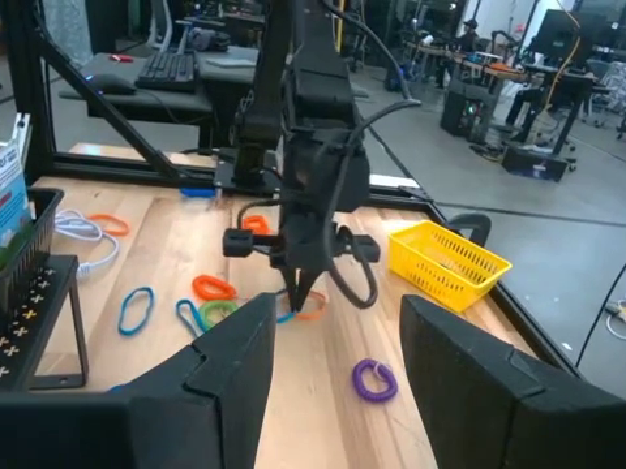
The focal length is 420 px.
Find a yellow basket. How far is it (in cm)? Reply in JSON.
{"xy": [458, 285], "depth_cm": 56.1}
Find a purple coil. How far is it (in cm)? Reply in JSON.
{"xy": [368, 364], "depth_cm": 46.3}
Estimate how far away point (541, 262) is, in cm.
257.0
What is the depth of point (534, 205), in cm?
341.7
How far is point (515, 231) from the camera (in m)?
2.909
